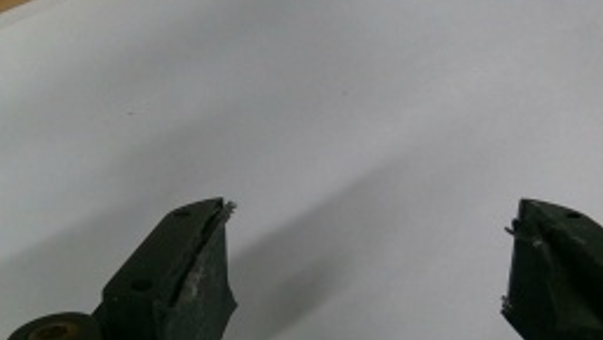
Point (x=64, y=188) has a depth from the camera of 14.8 cm.
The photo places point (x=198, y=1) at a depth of 16.8 cm.
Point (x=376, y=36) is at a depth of 17.6 cm.
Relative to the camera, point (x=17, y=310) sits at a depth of 13.8 cm.
